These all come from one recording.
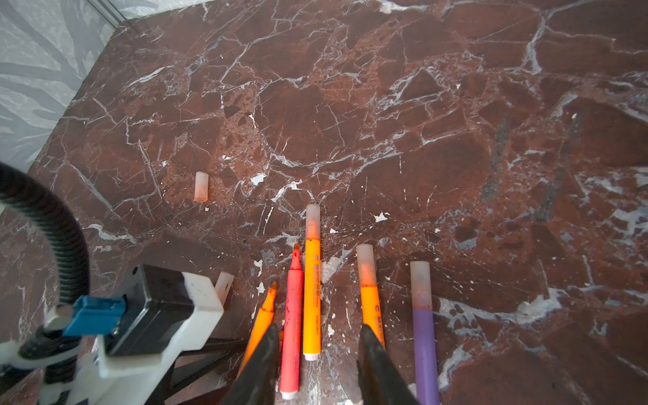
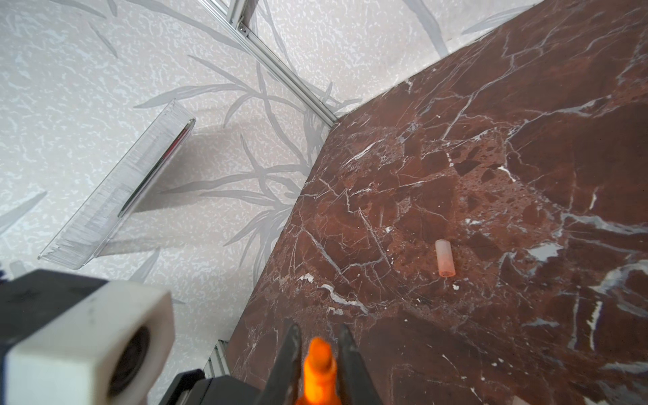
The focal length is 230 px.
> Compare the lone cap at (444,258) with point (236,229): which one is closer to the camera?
the lone cap at (444,258)
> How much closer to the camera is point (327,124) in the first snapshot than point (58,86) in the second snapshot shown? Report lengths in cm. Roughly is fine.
19 cm
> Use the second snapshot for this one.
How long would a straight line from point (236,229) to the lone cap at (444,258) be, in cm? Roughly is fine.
55 cm
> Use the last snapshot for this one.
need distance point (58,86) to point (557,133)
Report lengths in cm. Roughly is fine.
84 cm
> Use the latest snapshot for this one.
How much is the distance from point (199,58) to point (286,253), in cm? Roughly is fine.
54 cm
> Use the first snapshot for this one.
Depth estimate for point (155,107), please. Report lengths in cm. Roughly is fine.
41 cm
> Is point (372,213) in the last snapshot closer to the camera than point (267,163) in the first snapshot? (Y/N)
N
